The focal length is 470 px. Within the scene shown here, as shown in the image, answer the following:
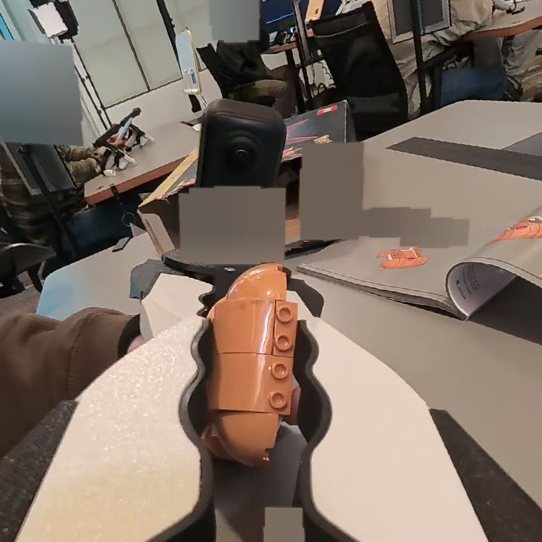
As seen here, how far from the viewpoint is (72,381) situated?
0.308 meters

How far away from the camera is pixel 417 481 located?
0.074 metres

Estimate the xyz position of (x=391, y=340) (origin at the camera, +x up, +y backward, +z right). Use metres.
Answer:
(-0.055, -0.339, 0.087)

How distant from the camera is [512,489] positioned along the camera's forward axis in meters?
0.073

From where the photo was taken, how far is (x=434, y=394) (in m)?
0.279

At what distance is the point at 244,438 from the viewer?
4.84 inches

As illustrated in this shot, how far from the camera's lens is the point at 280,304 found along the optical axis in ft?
0.436

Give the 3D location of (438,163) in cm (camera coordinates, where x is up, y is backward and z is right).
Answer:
(12.5, -63.6, 21.2)

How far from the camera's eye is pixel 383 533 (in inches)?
2.52

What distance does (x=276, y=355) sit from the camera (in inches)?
5.03

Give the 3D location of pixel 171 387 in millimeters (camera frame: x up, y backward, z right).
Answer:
(-25, -94, -21)

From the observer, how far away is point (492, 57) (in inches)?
98.14
